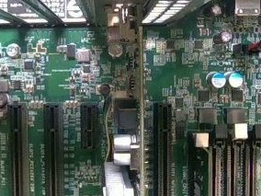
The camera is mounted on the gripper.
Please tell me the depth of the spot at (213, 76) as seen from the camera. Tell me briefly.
202 millimeters.
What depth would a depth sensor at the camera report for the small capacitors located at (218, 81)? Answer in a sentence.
It's about 202 millimeters away.
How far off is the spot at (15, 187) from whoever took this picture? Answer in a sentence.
That's 207 millimeters.
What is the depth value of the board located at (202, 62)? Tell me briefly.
Approximately 209 millimeters.
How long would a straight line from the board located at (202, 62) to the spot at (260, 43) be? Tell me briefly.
About 33 millimeters apart.
